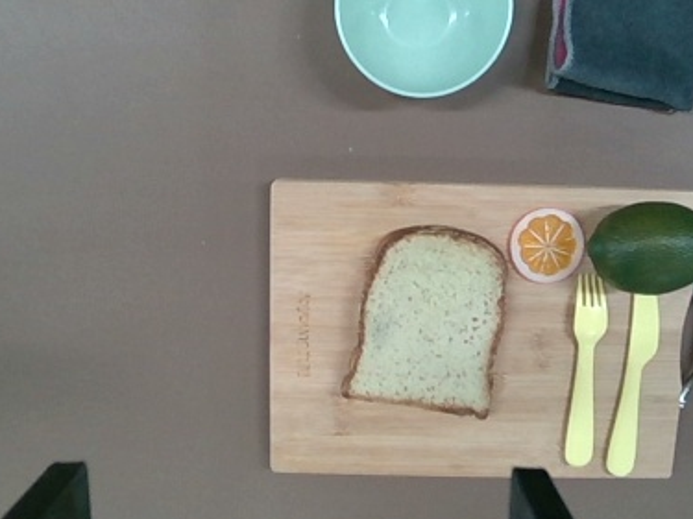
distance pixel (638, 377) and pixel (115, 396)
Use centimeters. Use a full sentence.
A string stretched from pixel (638, 377) to pixel (115, 396) would measure 42.0 cm.

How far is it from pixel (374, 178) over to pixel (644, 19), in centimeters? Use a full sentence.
The Euclidean distance from pixel (374, 178) to pixel (644, 19) measures 22.6 cm.

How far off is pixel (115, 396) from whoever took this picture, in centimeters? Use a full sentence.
In camera coordinates, pixel (115, 396) has a depth of 58.9 cm.

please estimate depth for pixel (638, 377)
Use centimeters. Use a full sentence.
The camera is separated from pixel (638, 377) by 56.6 cm.

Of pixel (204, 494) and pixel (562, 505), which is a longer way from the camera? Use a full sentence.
Of pixel (204, 494) and pixel (562, 505), the camera is farther from pixel (204, 494).

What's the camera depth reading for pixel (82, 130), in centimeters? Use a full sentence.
The distance between the lens and pixel (82, 130) is 54.4 cm.

